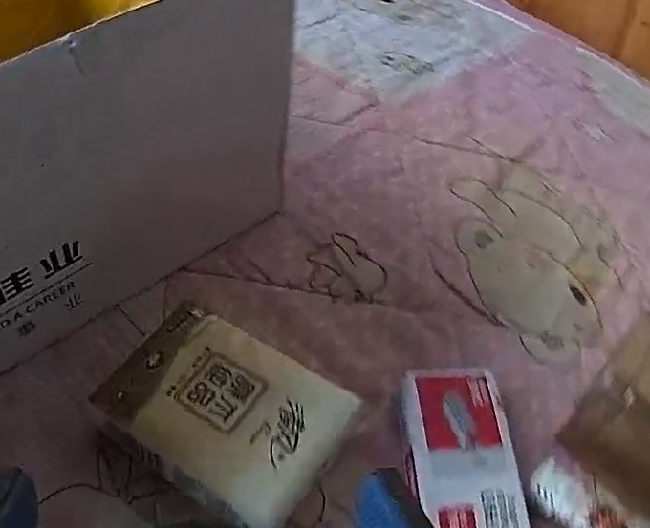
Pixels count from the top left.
- point [380, 348] distance from viewpoint (inches): 9.2
- point [316, 40] distance from lens (inches): 15.8
- farther from lens, point [493, 373] or point [446, 441]: point [493, 373]
- more distant: point [553, 78] or point [184, 89]: point [553, 78]
- point [316, 40] to point [380, 348] straight line (inches): 10.2
- point [331, 117] / point [553, 78] distance (inches): 7.9
- depth reading for point [331, 117] (inches): 13.2
